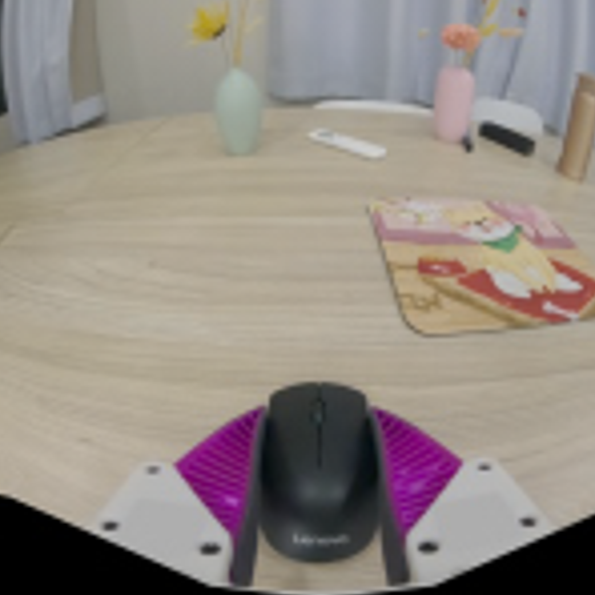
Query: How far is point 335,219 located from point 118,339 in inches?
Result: about 9.6 inches
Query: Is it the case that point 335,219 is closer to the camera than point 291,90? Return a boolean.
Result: true
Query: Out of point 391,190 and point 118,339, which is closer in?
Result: point 118,339
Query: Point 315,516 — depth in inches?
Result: about 4.3 inches
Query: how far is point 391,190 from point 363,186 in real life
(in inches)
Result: about 1.4 inches
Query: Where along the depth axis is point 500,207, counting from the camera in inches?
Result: about 15.1 inches
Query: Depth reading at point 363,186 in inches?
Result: about 16.6 inches
